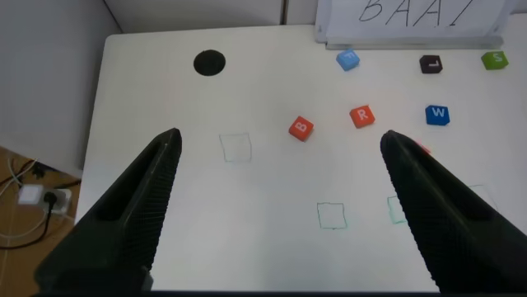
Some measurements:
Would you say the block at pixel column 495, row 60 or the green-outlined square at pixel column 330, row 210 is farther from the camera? block
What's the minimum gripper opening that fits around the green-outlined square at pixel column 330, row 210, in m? 0.040
